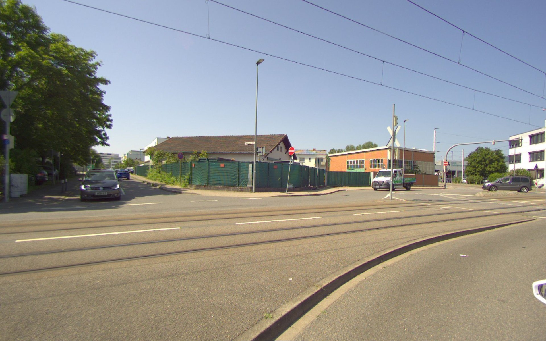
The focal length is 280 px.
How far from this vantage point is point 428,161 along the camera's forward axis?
1882 inches

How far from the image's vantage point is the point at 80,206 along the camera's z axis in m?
10.8

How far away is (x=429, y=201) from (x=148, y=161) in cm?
4128

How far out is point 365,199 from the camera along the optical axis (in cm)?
1492

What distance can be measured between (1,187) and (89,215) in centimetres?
911

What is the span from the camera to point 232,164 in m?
21.1

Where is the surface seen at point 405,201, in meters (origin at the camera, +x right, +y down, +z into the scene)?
(6.96, 1.47, 14.93)

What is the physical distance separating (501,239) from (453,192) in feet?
63.6

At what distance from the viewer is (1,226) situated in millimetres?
6151

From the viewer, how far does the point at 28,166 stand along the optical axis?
54.7 feet

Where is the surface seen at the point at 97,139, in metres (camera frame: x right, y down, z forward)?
(-18.96, -3.41, 29.97)

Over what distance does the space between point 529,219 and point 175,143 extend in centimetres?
4444

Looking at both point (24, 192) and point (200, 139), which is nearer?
point (24, 192)

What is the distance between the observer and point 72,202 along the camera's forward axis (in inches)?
483

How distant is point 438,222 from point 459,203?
7485 millimetres

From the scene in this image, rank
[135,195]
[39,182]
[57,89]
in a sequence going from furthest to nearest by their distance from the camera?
1. [39,182]
2. [57,89]
3. [135,195]

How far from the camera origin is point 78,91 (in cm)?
1985

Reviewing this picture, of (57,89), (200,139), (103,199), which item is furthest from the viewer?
(200,139)

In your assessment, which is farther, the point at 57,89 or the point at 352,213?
the point at 57,89

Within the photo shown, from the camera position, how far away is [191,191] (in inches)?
743

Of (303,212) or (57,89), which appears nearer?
(303,212)

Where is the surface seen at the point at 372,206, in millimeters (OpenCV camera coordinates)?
(4260, 1417, 12281)

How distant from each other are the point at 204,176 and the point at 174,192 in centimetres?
421
